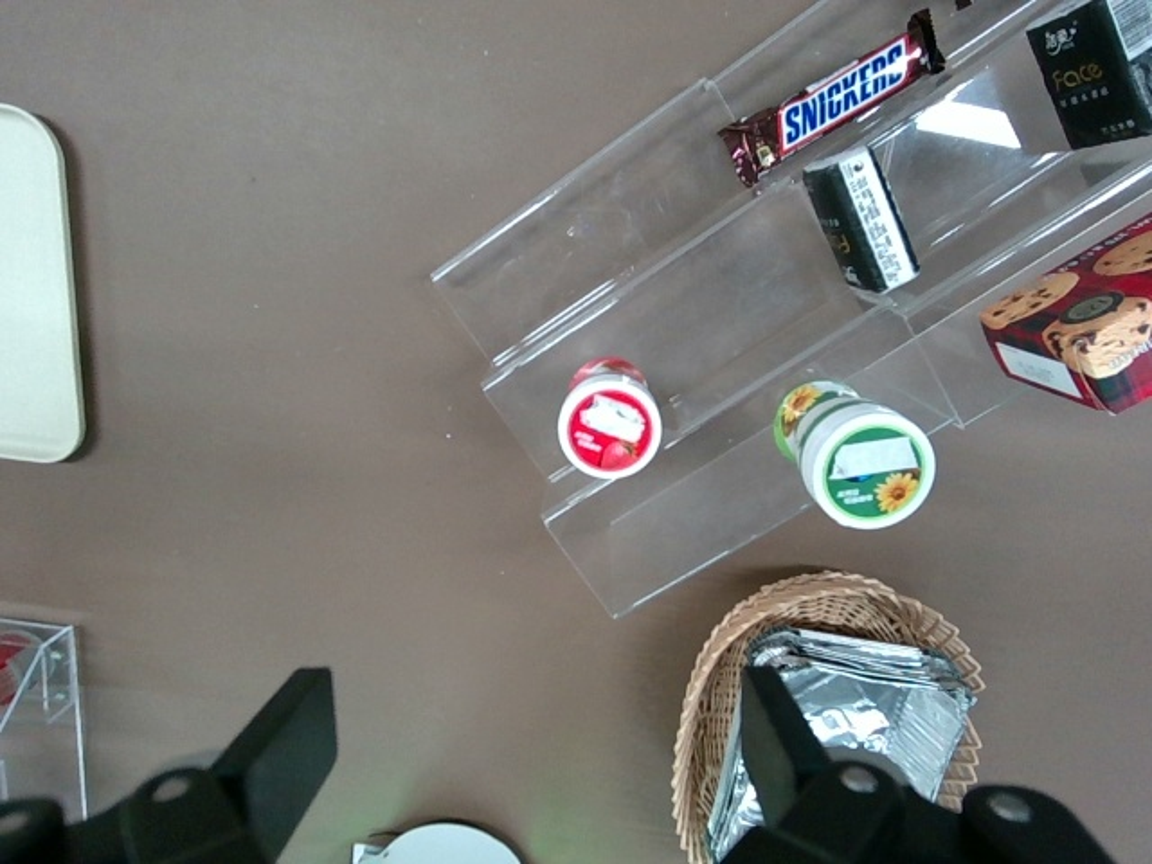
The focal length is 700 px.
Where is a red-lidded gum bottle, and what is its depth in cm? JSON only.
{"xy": [607, 420], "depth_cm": 36.7}
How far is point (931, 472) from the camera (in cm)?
30.6
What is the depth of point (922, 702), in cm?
50.8
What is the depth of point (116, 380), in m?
0.546
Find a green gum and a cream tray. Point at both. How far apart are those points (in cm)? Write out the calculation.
Green gum: pixel (861, 465), depth ≈ 30.5 cm
Cream tray: pixel (33, 290), depth ≈ 52.5 cm
Gap in the image plane ≈ 55.7 cm
Depth gap = 52.5 − 30.5 = 22.0 cm
Distance = √(gap in the image plane² + depth gap²) = √(55.7² + 22.0²) = 59.9 cm
